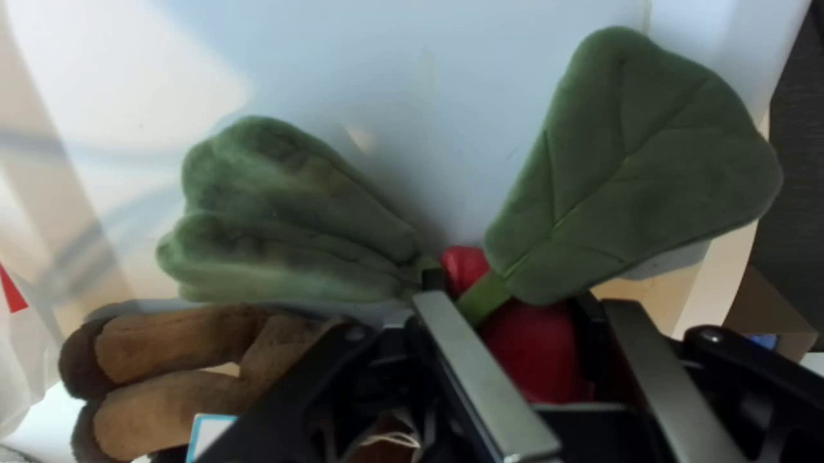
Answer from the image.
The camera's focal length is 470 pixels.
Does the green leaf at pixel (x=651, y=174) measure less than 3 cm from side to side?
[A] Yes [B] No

B

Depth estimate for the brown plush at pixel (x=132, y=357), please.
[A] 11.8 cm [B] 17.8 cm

B

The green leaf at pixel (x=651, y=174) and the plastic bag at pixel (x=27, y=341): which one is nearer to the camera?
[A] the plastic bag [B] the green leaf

B

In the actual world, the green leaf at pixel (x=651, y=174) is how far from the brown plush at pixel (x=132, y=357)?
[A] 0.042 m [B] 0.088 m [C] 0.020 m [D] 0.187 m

D

